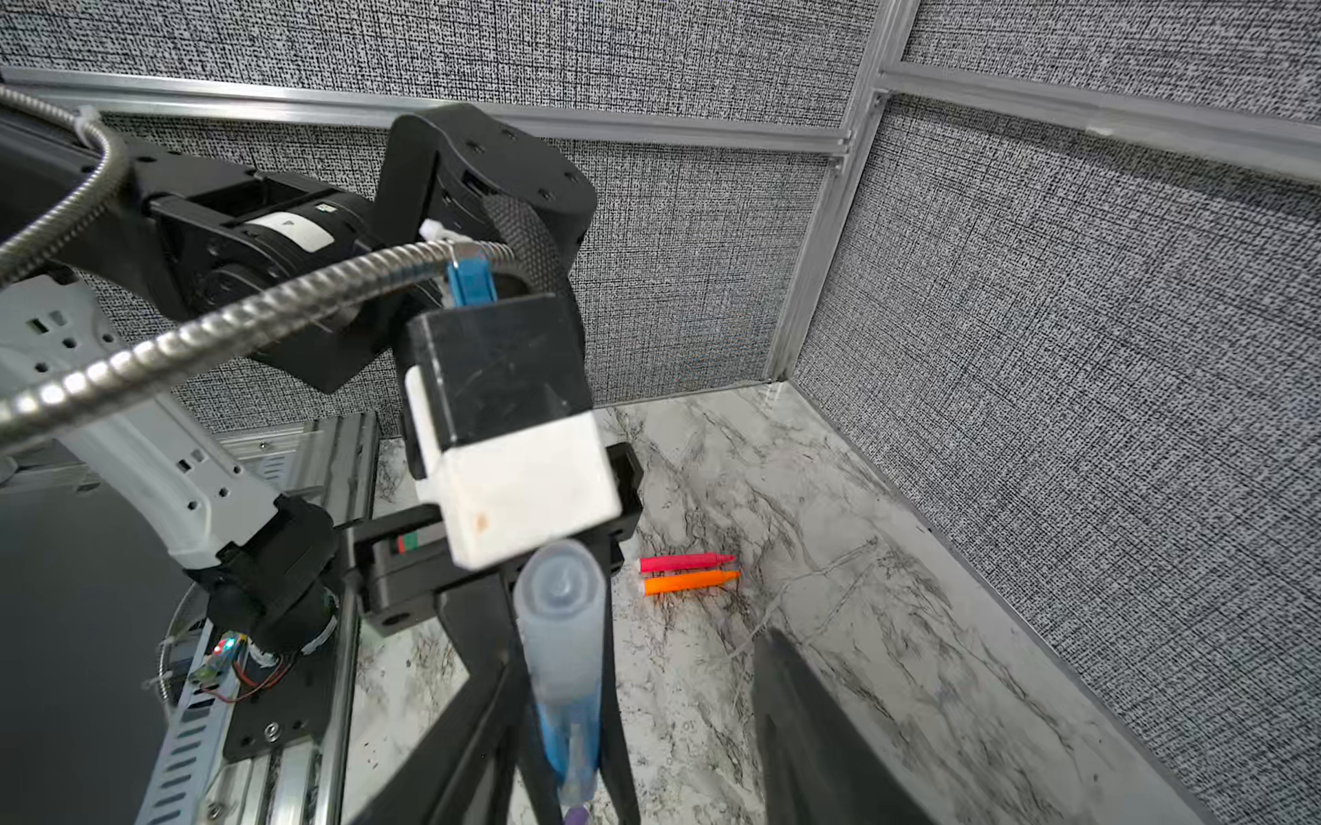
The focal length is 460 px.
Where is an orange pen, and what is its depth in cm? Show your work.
Position in the image: (658, 586)
Edges: (642, 587), (739, 574)
Size in the image = √((739 − 642)² + (587 − 574)²) = 98 px
True size ≈ 11.7 cm
Depth = focal length × true size ÷ size in the image = 460 × 11.7 ÷ 98 = 54.9 cm
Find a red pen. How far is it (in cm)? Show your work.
Position in the image: (699, 559)
Edges: (639, 565), (735, 557)
Size in the image = √((735 − 639)² + (565 − 557)²) = 96 px
True size ≈ 12.0 cm
Depth = focal length × true size ÷ size in the image = 460 × 12.0 ÷ 96 = 57.5 cm
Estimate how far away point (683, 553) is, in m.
0.569
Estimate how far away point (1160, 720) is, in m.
0.467
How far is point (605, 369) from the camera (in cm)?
81.9
